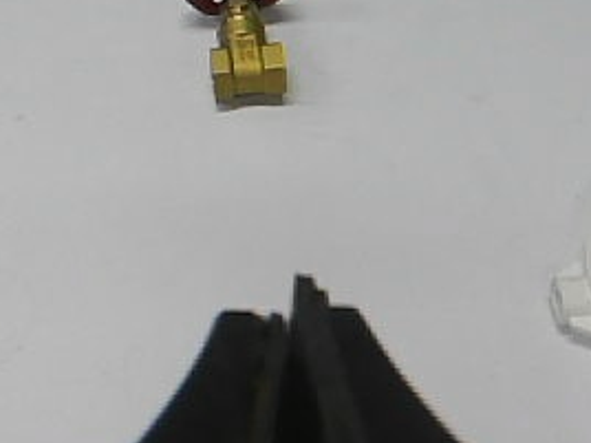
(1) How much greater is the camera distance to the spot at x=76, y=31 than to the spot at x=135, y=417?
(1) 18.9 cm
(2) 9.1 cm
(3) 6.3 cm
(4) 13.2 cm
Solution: 4
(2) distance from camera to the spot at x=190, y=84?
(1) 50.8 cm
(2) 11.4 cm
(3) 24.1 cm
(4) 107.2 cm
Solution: 1
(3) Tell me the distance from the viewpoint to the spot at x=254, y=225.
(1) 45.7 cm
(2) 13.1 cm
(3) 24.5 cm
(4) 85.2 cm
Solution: 1
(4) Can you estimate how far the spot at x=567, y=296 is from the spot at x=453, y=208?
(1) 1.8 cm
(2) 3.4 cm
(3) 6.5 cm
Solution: 3
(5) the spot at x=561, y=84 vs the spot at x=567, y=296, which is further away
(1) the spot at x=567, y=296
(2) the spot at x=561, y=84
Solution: 2
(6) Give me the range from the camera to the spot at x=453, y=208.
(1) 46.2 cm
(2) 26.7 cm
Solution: 1
